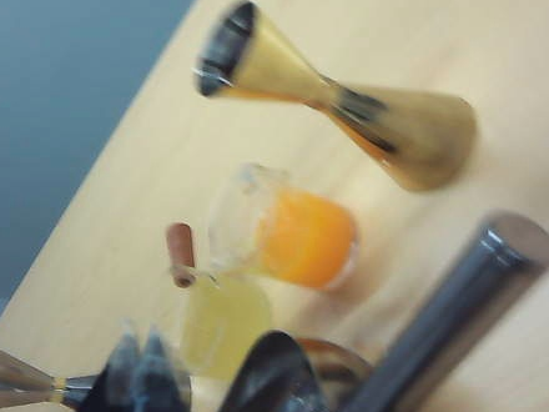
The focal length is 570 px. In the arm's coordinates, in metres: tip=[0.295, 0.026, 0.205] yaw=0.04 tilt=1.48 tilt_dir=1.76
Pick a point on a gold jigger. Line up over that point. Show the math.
Gold jigger: at (418, 134)
Where the gripper would land: right of the image
Gap right in the image ≈ -0.018 m
Gap up in the image ≈ 0.148 m
Image right, in the arm's axes = (cos(yaw), sin(yaw)) = (cos(0.04), sin(0.04)) = (0.999, 0.040)
Image up, in the arm's axes = (-sin(yaw), cos(yaw)) = (-0.040, 0.999)
Move = gap right × image right + gap up × image up = -0.018 × (0.999, 0.040) + 0.148 × (-0.040, 0.999) = (-0.024, 0.147) m
Target = tip + move = (0.295, 0.026) + (-0.024, 0.147) = (0.271, 0.173) m
Length of the move = √((-0.024)² + 0.147²) = 0.149 m
Already lined up (within 0.02 m)? 0.149 ≥ 0.02, so no
